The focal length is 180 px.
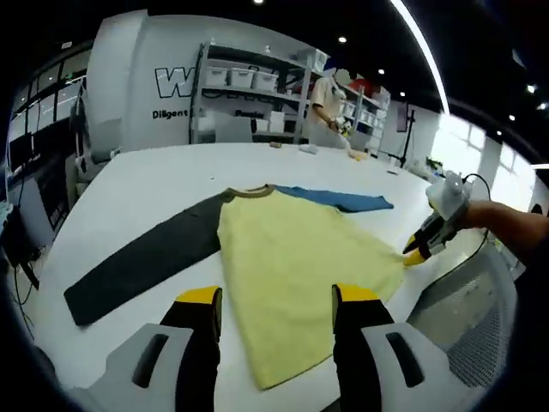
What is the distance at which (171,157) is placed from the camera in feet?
2.314

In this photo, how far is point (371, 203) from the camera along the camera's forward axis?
22.16 inches

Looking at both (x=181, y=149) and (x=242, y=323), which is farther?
(x=181, y=149)

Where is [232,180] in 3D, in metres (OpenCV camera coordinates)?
(-0.143, -0.080, 0.556)

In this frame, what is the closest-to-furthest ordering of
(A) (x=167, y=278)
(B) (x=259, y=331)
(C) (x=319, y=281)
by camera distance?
(B) (x=259, y=331) < (A) (x=167, y=278) < (C) (x=319, y=281)

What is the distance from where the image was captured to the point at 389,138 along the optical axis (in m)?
4.252

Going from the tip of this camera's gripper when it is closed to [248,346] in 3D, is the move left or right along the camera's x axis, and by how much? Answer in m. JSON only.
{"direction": "left", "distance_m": 0.031}

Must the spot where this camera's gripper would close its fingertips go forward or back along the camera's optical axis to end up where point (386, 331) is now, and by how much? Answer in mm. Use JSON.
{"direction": "back", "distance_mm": 73}

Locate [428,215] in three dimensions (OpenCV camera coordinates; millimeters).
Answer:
(645, 38, 584)

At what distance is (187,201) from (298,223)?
0.274 m

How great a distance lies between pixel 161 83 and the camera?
5.420 ft

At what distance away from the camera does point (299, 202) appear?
470mm

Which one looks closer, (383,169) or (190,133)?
(383,169)

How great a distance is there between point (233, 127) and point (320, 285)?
6.509 ft

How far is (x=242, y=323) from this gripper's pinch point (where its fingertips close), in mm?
114

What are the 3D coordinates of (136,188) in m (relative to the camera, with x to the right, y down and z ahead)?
(-0.421, -0.053, 0.420)

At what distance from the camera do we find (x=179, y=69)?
1695 millimetres

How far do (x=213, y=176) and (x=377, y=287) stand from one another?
0.548 meters

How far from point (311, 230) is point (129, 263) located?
1.164ft

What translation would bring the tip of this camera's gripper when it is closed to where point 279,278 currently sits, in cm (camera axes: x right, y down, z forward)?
(0.4, 5.7, 13.2)

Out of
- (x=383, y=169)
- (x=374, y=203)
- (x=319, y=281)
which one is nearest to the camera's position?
(x=319, y=281)

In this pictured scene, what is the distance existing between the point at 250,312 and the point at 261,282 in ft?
0.174

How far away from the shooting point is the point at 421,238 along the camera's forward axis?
0.285m

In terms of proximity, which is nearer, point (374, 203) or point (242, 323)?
point (242, 323)

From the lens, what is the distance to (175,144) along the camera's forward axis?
219.0 cm

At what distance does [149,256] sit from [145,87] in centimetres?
261.8

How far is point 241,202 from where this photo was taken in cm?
42.7
